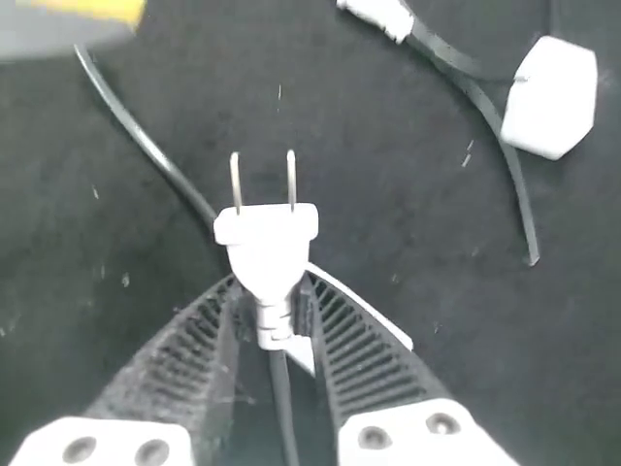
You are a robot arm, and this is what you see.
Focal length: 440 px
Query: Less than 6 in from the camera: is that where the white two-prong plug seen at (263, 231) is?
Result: yes
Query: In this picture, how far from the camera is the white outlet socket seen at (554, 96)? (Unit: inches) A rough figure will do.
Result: around 7 in
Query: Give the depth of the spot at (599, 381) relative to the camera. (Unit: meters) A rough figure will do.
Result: around 0.18 m
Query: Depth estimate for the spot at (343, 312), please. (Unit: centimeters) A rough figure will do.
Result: around 11 cm
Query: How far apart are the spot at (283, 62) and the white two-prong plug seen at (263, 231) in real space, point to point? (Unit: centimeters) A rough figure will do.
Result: around 12 cm
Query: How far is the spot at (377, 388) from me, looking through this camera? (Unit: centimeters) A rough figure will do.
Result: around 9 cm
